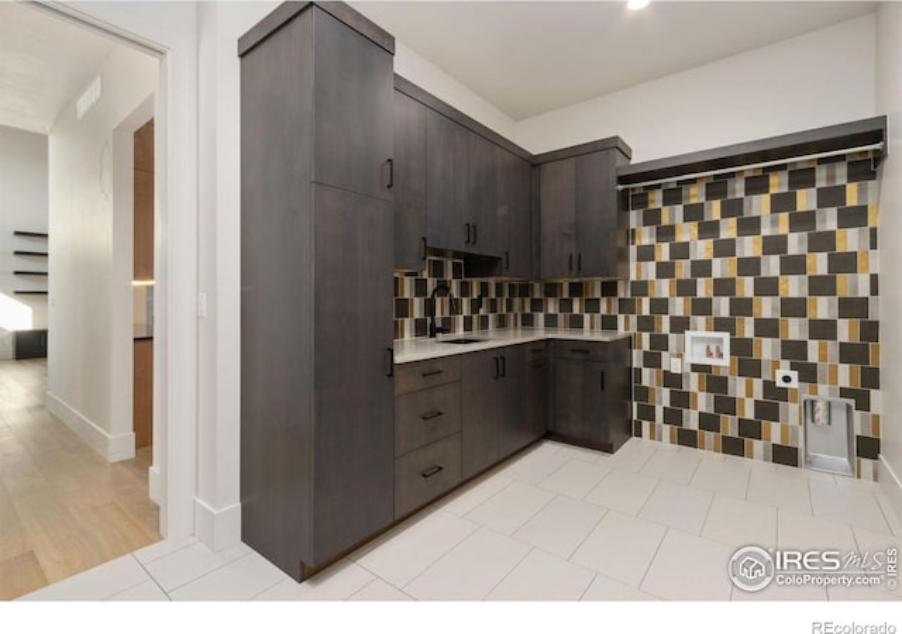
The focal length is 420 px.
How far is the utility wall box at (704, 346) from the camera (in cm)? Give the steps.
Opposite edges: (684, 347), (730, 347)
Physical span ≈ 34.6 cm
Span in the image = 730 − 684 = 46 px
Depth = focal length × physical span / span in the image = 420 × 34.6 / 46 = 315.9 cm
